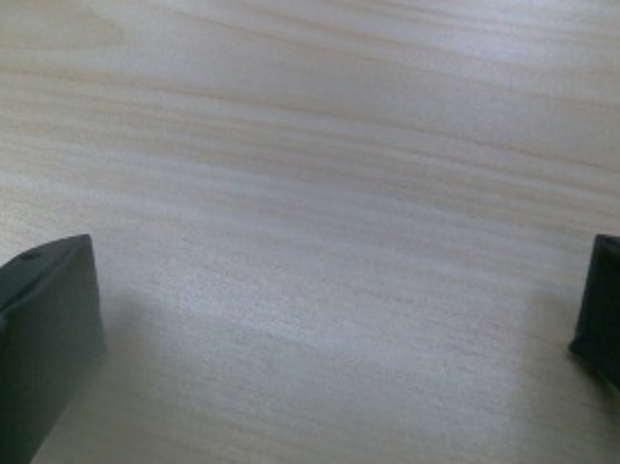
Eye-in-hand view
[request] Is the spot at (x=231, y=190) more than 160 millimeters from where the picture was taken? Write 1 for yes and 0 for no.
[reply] 0
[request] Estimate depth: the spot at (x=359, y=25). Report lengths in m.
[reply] 0.139
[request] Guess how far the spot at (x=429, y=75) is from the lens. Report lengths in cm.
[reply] 13.2
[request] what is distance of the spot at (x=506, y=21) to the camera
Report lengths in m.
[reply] 0.142
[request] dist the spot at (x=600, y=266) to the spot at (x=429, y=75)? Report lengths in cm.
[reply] 7.1
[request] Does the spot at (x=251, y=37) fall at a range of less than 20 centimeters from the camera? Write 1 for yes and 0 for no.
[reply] 1
